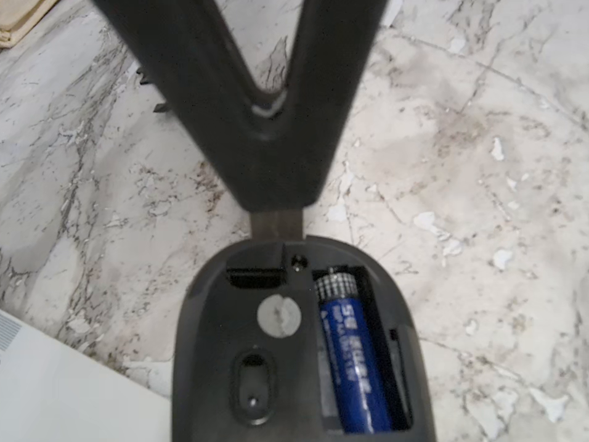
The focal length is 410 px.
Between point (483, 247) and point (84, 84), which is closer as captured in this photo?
point (483, 247)

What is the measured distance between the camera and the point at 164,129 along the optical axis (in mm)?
216

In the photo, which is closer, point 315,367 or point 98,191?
point 315,367

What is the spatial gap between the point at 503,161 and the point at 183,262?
12.0cm

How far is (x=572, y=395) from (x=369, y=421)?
0.187 ft

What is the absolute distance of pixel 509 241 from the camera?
12.4cm

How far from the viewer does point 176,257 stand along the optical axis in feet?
0.543

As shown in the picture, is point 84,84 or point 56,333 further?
point 84,84

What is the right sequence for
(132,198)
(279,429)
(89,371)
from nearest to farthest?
(279,429) < (89,371) < (132,198)

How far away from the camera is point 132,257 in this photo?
17.4cm

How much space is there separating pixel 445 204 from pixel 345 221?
34 mm

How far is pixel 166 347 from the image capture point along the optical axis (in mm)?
143

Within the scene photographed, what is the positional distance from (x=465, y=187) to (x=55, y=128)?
23.6 centimetres

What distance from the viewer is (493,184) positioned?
136mm

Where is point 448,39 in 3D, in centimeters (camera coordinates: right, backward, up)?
(6.5, -18.2, 7.1)

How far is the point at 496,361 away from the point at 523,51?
0.378ft

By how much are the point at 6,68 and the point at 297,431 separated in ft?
1.227

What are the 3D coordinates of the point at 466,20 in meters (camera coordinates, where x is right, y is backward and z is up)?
(0.074, -0.184, 0.079)

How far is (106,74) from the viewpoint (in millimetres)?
271

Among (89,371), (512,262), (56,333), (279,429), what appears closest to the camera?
(279,429)

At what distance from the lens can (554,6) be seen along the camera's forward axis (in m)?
0.171

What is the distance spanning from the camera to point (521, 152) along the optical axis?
0.139 m

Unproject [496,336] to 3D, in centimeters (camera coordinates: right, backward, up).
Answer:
(5.5, -11.0, -3.0)
